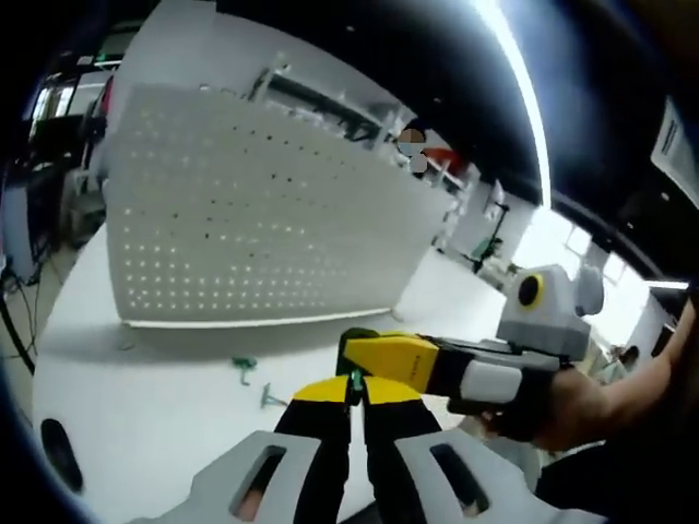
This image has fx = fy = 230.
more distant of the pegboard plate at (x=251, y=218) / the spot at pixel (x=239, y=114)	pegboard plate at (x=251, y=218)
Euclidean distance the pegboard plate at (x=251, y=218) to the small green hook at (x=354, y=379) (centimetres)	28
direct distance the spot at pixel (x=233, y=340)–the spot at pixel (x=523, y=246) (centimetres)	560
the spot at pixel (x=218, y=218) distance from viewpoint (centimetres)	28
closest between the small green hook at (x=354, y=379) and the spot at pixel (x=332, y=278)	small green hook at (x=354, y=379)
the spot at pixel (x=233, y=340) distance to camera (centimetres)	36
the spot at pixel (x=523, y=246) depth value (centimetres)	418
